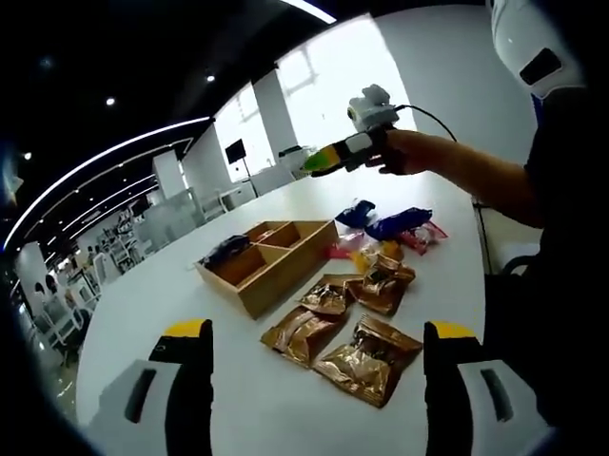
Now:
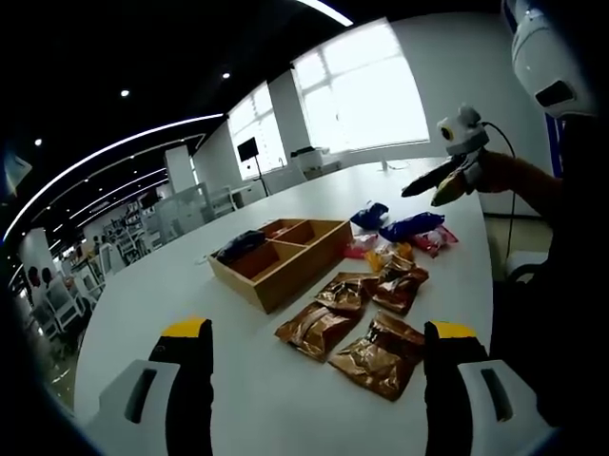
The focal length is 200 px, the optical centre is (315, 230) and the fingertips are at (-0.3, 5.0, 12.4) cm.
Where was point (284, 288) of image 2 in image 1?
[270, 292]
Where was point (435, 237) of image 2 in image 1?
[422, 233]
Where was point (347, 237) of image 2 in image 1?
[333, 236]
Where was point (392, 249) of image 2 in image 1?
[378, 248]
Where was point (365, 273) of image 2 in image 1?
[351, 274]
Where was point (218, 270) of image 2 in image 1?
[205, 276]
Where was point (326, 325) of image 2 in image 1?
[311, 330]
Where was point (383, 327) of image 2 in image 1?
[368, 331]
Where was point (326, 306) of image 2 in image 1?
[311, 310]
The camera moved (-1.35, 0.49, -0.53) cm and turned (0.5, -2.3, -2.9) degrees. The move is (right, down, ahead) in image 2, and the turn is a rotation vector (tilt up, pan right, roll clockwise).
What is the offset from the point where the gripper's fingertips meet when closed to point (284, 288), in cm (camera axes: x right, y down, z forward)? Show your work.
Same point in image 1: (270, 292)
Lens distortion: small
Without the rotation = (270, 292) rotated by (-0.5, 2.3, 2.9) degrees = (275, 291)
Parallax in x = 275 - 284 = -9 px, too small to triangulate
Estimated depth ≈ 25.0 cm
Right of the camera ≈ -4.1 cm
Down from the camera ≈ 7.5 cm
From the fingertips = (right, down, depth) - fingertips = (-4.1, 7.5, 25.0) - (-0.3, 5.0, 12.4) = (-3.8, 2.5, 12.6) cm
Between the fingers? no
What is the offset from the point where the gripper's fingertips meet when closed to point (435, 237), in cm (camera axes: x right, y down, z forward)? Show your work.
Same point in image 1: (422, 233)
Lens distortion: too large to triangulate
Estimated depth ≈ 26.1 cm
Right of the camera ≈ 18.0 cm
Down from the camera ≈ 0.9 cm
From the fingertips = (right, down, depth) - fingertips = (18.0, 0.9, 26.1) - (-0.3, 5.0, 12.4) = (18.3, -4.1, 13.7) cm
Between the fingers? no
